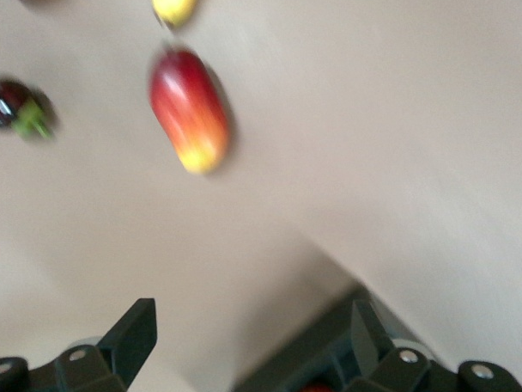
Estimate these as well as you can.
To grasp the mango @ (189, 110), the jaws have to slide left.
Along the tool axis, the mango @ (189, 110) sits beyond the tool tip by 16.3 centimeters.
